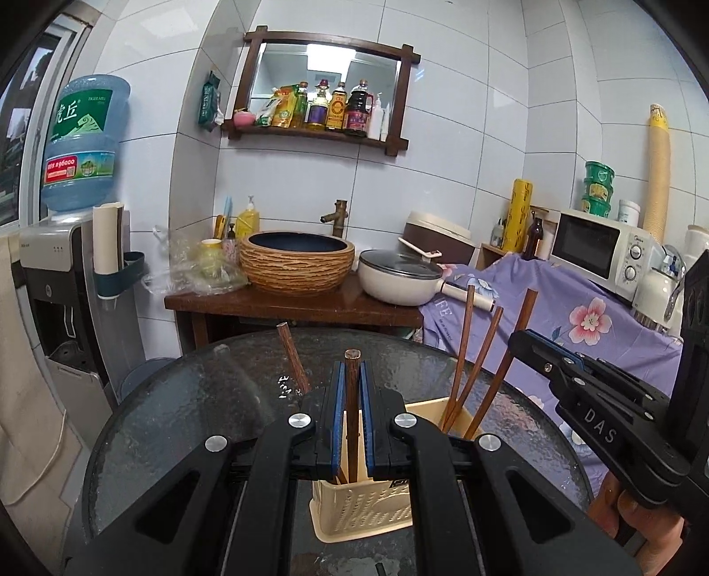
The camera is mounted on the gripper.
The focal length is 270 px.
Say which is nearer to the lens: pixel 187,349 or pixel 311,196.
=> The nearer one is pixel 187,349.
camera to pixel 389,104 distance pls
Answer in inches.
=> Close to 38.0 in.
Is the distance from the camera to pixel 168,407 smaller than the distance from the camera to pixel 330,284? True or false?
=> true
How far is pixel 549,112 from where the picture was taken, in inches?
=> The camera is 34.0 in from pixel 549,112.
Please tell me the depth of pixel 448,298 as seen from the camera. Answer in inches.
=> 33.2 in or so.
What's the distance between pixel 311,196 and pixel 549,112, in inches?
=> Just about 51.4 in.
